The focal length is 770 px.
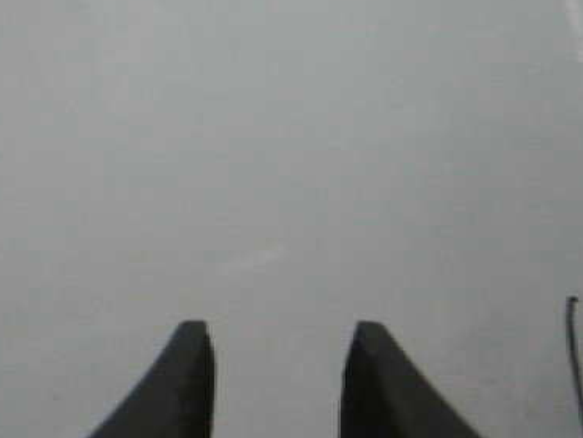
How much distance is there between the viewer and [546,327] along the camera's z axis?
37.0 centimetres

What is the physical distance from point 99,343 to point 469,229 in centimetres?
17.0

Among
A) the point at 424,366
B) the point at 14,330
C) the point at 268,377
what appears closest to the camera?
the point at 14,330

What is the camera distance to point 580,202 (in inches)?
15.01

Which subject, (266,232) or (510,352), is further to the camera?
(510,352)

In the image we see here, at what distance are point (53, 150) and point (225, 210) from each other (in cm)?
6.8

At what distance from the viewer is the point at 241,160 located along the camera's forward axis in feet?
0.99

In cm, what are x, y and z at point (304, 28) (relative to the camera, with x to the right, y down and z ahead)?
(0.5, -7.9, 31.7)

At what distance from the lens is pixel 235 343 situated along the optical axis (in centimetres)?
30.0

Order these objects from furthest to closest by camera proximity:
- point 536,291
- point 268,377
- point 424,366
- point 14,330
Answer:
point 536,291 > point 424,366 > point 268,377 > point 14,330

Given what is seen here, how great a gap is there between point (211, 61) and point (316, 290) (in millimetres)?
101

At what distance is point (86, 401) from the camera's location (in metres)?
0.28

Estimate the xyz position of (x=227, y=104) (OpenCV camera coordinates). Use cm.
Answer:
(-2.5, -4.5, 30.1)

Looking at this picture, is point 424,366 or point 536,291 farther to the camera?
point 536,291

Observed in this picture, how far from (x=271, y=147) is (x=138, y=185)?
2.22 inches

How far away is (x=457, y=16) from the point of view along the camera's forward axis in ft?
1.16

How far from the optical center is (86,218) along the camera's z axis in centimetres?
27.8

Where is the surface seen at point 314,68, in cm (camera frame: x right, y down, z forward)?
(1.0, -6.3, 31.9)

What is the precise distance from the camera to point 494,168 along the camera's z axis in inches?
14.09

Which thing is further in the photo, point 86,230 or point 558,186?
point 558,186

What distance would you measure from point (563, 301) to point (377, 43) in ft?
0.50

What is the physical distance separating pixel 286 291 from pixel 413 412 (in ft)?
0.73

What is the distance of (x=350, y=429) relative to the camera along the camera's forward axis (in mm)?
109
